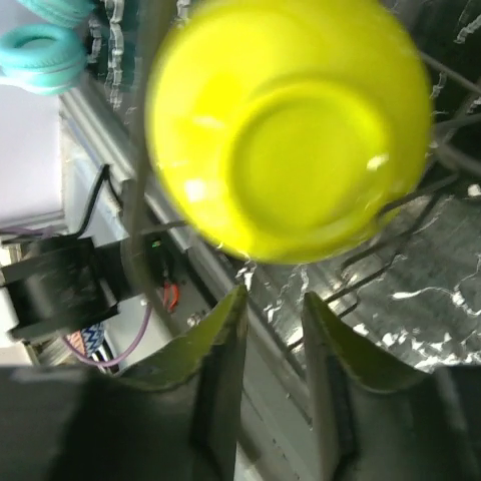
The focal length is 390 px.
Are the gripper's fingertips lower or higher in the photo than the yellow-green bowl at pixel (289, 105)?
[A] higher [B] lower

B

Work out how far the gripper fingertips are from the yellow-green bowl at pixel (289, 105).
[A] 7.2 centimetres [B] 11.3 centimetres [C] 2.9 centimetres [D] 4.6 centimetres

A

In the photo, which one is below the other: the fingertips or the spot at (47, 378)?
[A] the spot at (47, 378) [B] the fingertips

A

